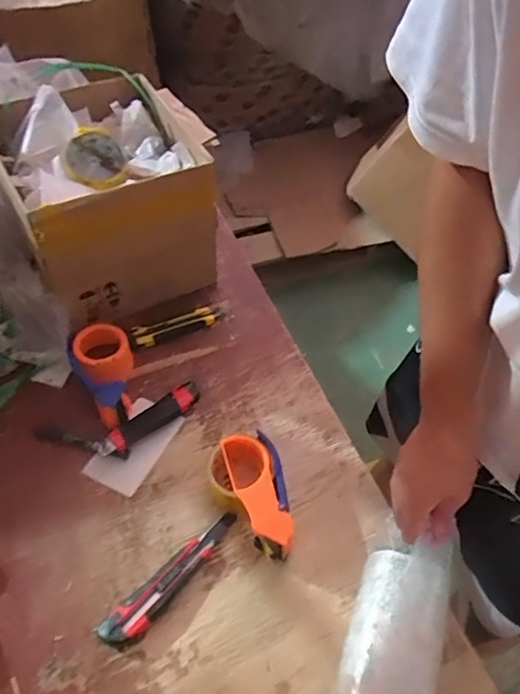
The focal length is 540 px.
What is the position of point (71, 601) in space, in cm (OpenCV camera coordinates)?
(-21.3, 28.9, 60.9)

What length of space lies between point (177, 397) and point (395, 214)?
1.454 m

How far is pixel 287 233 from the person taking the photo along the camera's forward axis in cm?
205.0

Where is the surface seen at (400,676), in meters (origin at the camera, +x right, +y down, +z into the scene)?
(0.130, 0.303, 0.478)

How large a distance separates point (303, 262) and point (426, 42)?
4.915 feet

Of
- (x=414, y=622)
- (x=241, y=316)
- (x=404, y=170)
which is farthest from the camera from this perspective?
(x=404, y=170)

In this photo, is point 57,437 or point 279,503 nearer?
point 279,503

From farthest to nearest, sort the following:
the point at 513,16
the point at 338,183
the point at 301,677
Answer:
the point at 338,183 > the point at 301,677 > the point at 513,16

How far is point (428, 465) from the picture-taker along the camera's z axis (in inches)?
20.46

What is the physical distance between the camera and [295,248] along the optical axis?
2069 millimetres

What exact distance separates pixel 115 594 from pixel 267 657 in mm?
186

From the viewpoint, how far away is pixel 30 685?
56.2cm

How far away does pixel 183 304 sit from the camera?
0.917 metres

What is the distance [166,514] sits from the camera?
0.673m

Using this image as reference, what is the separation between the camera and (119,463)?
704 mm

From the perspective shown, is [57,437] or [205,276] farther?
[205,276]

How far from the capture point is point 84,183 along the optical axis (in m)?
0.756

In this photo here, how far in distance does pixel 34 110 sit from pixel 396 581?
0.774 m

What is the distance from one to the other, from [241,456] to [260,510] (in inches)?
3.04

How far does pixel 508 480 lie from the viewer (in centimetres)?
51.4

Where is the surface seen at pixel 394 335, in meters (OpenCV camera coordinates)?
(0.460, -0.040, 1.807)

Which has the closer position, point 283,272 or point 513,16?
point 513,16

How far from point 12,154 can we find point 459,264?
67.8 cm
